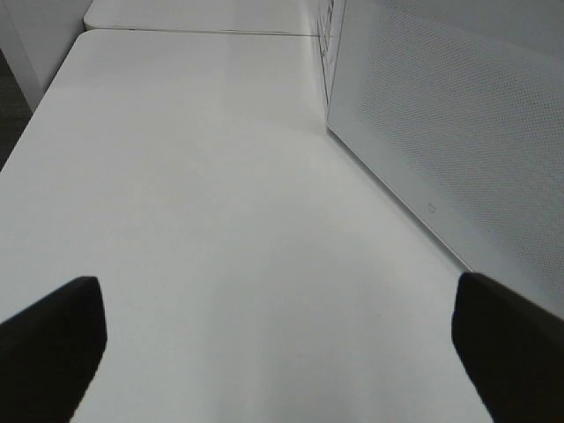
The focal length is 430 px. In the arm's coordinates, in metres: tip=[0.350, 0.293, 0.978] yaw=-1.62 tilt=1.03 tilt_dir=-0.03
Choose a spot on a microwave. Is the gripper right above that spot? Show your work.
Microwave: pixel (445, 90)
Going straight down, the gripper lands: below the image
Error right in the image ≈ 0.131 m
Error up in the image ≈ 0.229 m
Image right, in the arm's axes = (cos(yaw), sin(yaw)) = (cos(-1.62), sin(-1.62)) = (-0.049, -0.999)
Image up, in the arm's axes = (-sin(yaw), cos(yaw)) = (0.999, -0.049)
Move = error right × image right + error up × image up = 0.131 × (-0.049, -0.999) + 0.229 × (0.999, -0.049) = (0.222, -0.142) m
Goal = tip + move = (0.350, 0.293) + (0.222, -0.142) = (0.572, 0.151) m
Distance to move = √(0.222² + (-0.142)²) = 0.264 m
Lined up (within 0.02 m)? 0.264 ≥ 0.02, so no
